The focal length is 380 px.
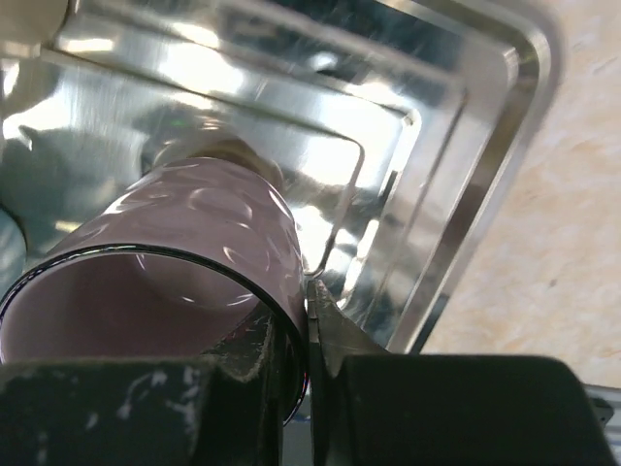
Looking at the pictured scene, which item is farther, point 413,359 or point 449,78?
point 449,78

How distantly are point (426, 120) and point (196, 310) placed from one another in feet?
0.501

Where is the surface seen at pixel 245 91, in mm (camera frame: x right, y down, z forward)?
(-32, -71, 186)

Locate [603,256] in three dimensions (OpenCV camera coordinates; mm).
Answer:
(207, 15, 266)

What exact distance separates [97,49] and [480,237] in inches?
9.09

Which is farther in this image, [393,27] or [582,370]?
[582,370]

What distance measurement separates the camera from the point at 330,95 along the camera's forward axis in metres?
0.192

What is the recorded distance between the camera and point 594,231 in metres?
0.255

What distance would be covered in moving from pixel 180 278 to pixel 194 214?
0.070m

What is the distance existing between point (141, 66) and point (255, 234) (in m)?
0.113

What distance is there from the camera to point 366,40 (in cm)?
18.3

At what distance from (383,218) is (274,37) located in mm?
114

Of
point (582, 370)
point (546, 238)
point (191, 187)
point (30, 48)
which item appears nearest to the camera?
point (191, 187)

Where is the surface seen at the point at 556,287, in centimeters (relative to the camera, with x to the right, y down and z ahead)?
(17.8, 3.7, 27.2)

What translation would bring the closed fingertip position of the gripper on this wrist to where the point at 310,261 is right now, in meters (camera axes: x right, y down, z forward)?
(0.003, -0.005, 0.083)

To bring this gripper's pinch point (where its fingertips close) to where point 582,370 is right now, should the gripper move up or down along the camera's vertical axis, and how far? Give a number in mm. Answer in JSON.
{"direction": "down", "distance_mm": 93}

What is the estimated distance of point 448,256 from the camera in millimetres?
238

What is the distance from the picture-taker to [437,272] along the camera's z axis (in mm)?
242

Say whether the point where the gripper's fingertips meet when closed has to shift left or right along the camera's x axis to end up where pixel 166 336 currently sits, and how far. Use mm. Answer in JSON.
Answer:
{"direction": "left", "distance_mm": 57}

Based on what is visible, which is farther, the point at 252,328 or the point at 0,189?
the point at 0,189

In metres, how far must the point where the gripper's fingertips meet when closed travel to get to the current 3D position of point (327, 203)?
0.080

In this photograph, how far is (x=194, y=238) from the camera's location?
0.100 meters

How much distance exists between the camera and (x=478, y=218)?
226mm

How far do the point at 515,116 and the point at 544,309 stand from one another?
0.154m

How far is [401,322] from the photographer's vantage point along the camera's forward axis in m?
0.258

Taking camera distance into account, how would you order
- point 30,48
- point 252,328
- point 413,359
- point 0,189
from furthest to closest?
point 0,189
point 30,48
point 252,328
point 413,359

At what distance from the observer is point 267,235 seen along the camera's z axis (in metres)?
0.127
